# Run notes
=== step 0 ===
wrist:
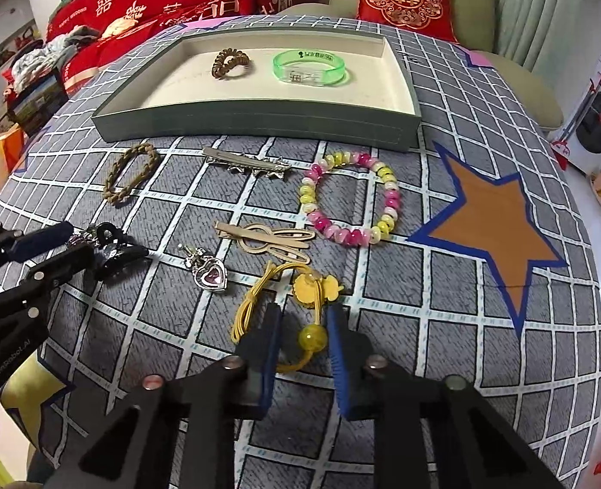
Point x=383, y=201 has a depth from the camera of 16.3 centimetres.
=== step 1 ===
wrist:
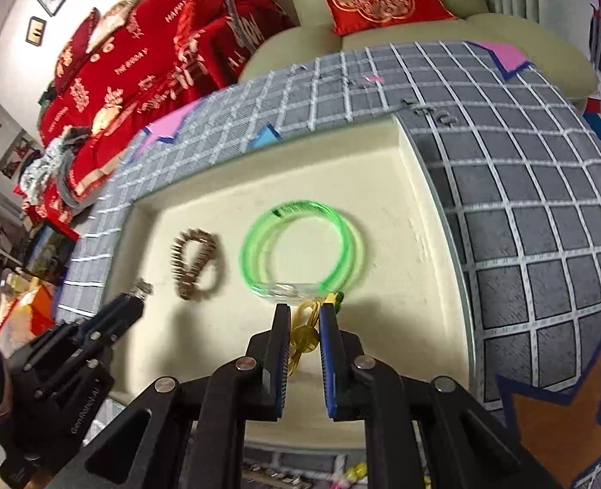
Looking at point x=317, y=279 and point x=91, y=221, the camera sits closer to point x=317, y=279.
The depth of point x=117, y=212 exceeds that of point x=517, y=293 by 21.7 centimetres.
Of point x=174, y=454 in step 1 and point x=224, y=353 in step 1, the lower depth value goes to point x=174, y=454 in step 1.
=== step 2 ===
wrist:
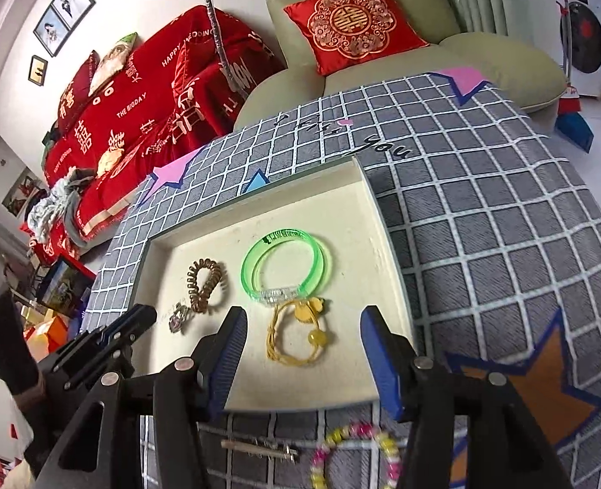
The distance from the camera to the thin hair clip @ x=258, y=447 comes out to 15.8 centimetres.
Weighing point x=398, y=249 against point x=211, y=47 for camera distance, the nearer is point x=398, y=249.
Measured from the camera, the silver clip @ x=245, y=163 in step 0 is 17.1 centimetres away.
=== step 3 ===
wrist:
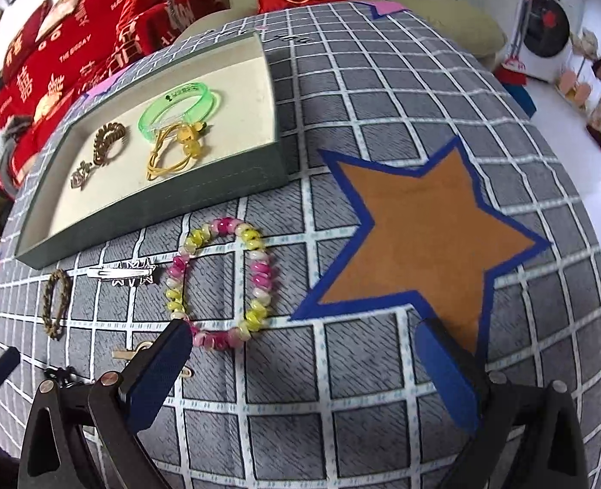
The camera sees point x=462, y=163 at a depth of 14.7 centimetres.
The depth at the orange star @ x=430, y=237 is 12.9 centimetres.
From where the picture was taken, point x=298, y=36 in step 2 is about 79.6 centimetres away.
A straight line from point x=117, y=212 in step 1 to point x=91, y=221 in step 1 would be 9.8 centimetres long.
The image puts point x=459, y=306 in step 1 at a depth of 11.2 centimetres.
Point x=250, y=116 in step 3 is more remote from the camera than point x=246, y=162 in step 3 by 5.9 centimetres.
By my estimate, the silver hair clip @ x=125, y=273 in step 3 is 14.5 centimetres from the camera.
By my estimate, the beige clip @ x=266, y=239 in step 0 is 14.8 centimetres from the camera.
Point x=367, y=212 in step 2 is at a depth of 24.2 centimetres.
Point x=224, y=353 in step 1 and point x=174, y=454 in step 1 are 12.6 centimetres apart.
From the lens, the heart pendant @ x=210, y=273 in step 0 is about 13.6 centimetres away.
